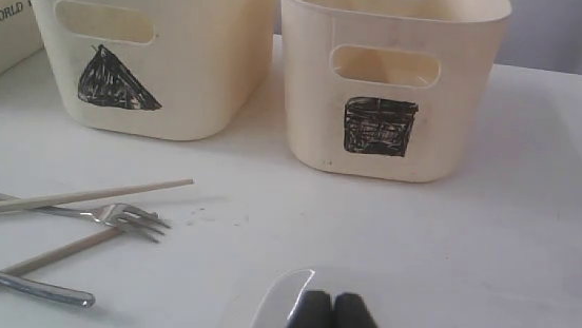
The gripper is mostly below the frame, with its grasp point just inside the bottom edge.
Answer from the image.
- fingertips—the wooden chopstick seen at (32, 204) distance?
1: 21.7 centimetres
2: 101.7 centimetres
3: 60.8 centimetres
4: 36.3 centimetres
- 4
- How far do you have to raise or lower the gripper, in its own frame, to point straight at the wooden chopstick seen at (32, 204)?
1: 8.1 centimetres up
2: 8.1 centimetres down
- 2
